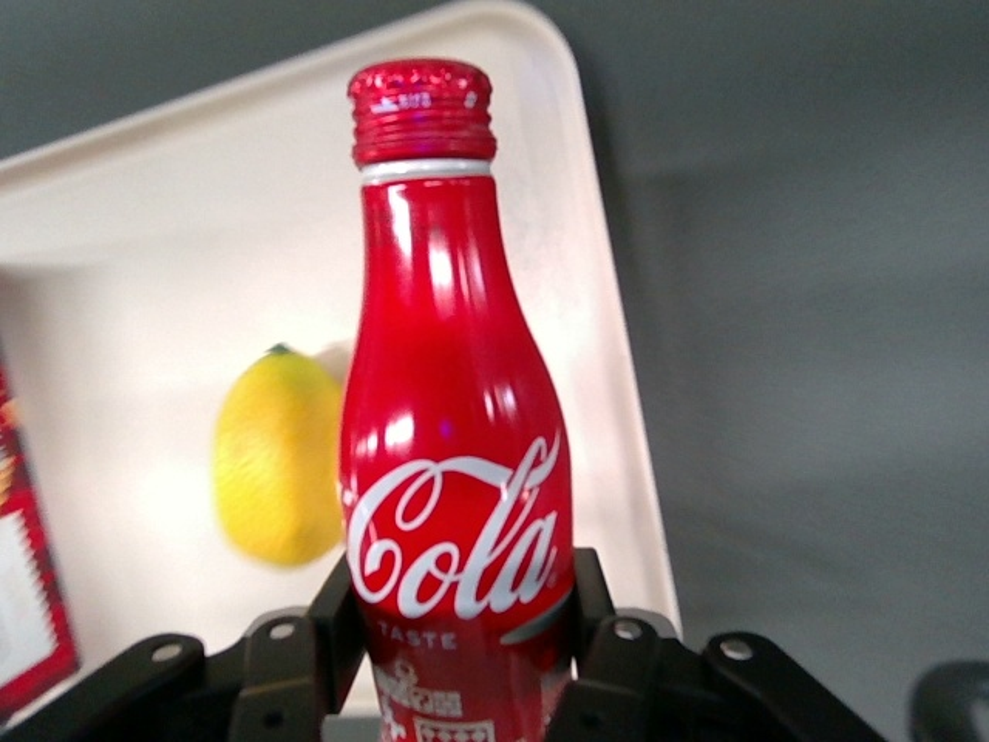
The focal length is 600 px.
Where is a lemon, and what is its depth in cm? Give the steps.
Pixel: (275, 459)
Opposite edges: (274, 564), (282, 343)
Size in the image = sqrt((282 - 274)^2 + (564 - 343)^2) = 221 px
True size ≈ 8.2 cm
Depth = focal length * true size / size in the image = 600 * 8.2 / 221 = 22.3 cm
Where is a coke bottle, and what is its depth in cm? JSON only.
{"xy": [448, 462], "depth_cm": 10.3}
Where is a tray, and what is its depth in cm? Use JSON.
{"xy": [618, 387], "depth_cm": 22.5}
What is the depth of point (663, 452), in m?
0.226
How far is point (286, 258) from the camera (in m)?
0.246
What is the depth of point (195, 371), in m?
0.262
